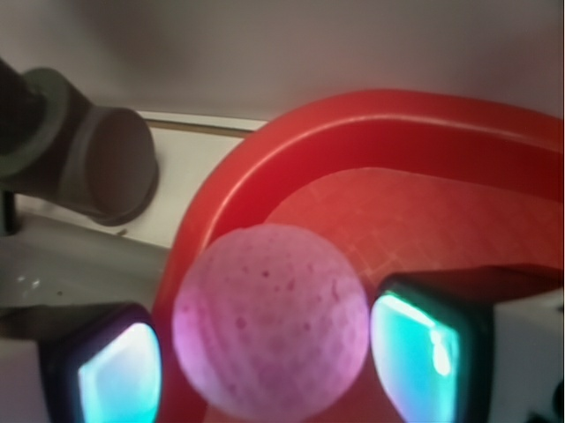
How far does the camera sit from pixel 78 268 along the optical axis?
0.123 metres

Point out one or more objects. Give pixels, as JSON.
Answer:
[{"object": "ball", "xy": [269, 321]}, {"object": "faucet", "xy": [98, 162]}]

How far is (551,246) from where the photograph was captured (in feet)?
0.300

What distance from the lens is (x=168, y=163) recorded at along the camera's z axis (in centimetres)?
13.1

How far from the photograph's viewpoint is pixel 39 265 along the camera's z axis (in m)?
0.127

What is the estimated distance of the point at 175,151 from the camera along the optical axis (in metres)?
0.132
